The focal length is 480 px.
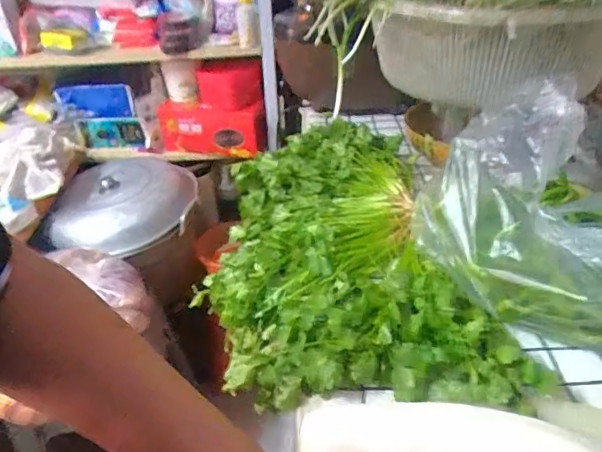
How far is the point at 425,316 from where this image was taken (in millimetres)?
478

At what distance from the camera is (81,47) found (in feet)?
4.02

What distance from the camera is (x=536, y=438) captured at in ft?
1.05

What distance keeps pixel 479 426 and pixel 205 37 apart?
49.21 inches

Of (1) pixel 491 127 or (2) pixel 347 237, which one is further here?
(2) pixel 347 237

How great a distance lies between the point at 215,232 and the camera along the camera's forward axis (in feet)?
4.18

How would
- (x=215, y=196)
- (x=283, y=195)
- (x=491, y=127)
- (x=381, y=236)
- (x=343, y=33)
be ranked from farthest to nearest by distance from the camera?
(x=215, y=196)
(x=343, y=33)
(x=283, y=195)
(x=381, y=236)
(x=491, y=127)

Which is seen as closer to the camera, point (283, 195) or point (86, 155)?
point (283, 195)

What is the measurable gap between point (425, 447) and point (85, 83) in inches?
52.14

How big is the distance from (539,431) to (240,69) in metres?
1.14

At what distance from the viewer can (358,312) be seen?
505mm

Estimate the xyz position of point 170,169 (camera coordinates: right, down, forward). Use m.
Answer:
(-0.356, -0.155, 1.311)

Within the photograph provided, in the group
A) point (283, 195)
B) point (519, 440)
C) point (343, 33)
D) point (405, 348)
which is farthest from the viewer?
point (343, 33)

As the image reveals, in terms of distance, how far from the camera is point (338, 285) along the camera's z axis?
537 millimetres

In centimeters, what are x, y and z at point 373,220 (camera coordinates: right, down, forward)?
(9.5, -0.7, 62.8)

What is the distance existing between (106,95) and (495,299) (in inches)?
47.98

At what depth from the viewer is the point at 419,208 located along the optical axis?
587 millimetres

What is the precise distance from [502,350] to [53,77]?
1392 mm

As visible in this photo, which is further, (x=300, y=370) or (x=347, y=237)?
(x=347, y=237)

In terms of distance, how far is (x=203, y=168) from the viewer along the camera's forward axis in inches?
57.75

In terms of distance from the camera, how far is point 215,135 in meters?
1.39

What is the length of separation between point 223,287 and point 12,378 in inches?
17.18

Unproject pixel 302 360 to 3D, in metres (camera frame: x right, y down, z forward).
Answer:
(0.002, 0.128, 0.456)
